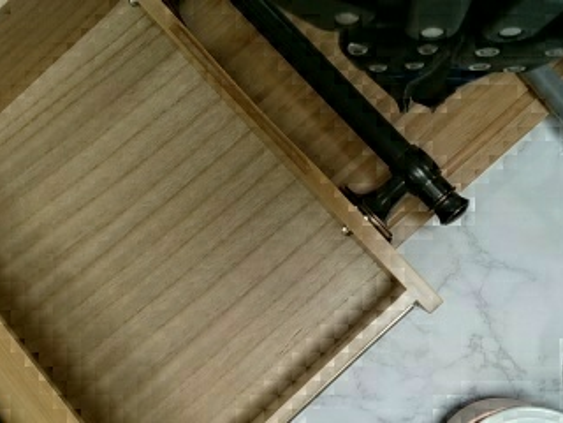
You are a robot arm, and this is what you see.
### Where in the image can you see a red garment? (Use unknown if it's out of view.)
unknown

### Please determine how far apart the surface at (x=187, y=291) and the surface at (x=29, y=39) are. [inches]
From the surface at (x=187, y=291) to the surface at (x=29, y=39) it is 9.2 inches.

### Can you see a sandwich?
no

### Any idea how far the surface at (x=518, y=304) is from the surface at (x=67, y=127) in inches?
Measured in 3D, the distance from the surface at (x=518, y=304) to the surface at (x=67, y=127) is 15.6 inches.

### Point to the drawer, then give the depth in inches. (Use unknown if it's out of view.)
(x=145, y=238), 17.6 inches

